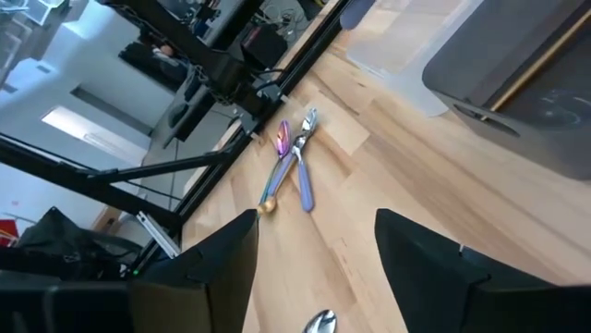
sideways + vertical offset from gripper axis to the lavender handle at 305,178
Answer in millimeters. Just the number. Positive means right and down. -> (9, 121)
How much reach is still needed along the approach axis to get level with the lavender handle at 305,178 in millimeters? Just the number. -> 329
